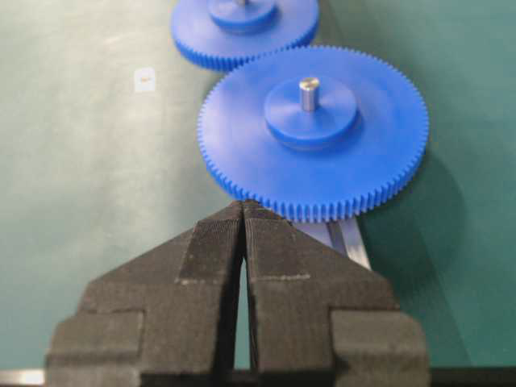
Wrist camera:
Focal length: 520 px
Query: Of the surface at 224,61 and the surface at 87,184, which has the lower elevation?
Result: The surface at 87,184
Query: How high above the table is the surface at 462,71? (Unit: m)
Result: 0.000 m
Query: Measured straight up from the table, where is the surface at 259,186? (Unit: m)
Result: 0.053 m
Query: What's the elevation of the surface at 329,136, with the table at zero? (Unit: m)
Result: 0.061 m
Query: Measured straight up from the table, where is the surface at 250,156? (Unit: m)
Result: 0.054 m
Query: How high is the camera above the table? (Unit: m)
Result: 0.301 m
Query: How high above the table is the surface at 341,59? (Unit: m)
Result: 0.053 m
